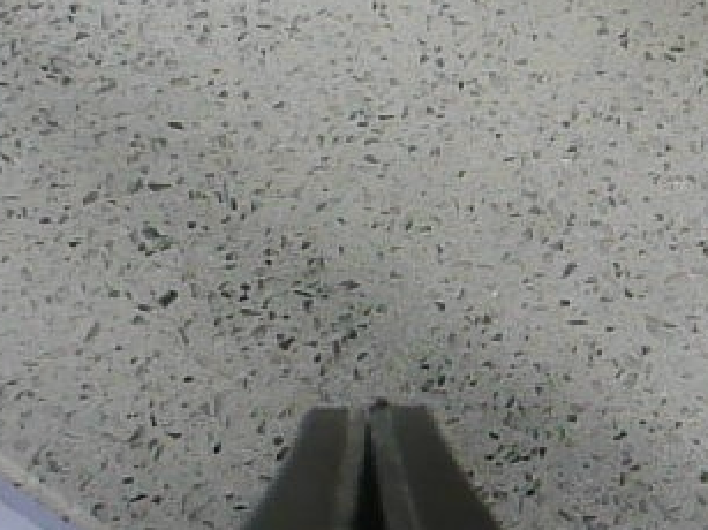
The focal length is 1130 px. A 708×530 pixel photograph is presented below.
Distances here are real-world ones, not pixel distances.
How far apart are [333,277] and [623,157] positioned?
7.2 cm

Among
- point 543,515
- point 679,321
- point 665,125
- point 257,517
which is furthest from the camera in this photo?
point 665,125

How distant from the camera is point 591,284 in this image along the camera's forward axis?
0.24 meters

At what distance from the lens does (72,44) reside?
0.24m

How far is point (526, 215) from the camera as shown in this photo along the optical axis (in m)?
0.24

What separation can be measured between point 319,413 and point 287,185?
0.13 metres

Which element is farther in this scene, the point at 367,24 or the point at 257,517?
the point at 367,24

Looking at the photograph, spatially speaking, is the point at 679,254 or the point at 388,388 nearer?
the point at 388,388

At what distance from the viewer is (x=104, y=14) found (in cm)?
24.8

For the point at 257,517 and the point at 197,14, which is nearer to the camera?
the point at 257,517

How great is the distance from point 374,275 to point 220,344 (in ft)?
0.11

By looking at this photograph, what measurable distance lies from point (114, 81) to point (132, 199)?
2.8 centimetres

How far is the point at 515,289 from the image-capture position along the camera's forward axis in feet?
0.77

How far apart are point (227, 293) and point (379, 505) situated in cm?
13.6

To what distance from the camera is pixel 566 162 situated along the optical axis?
0.25m

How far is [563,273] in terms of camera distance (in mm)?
237

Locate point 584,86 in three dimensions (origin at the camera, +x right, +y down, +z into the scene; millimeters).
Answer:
(53, -41, 257)

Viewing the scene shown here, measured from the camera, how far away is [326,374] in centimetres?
22.1

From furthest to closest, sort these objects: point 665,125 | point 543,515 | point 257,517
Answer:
1. point 665,125
2. point 543,515
3. point 257,517

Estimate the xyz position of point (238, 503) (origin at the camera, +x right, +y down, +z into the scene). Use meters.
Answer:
(-0.021, 0.043, 0.209)

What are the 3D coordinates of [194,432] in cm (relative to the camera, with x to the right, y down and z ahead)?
(-3.0, 3.1, 21.4)

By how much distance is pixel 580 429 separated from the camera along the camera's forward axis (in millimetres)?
223

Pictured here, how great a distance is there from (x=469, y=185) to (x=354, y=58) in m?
0.04
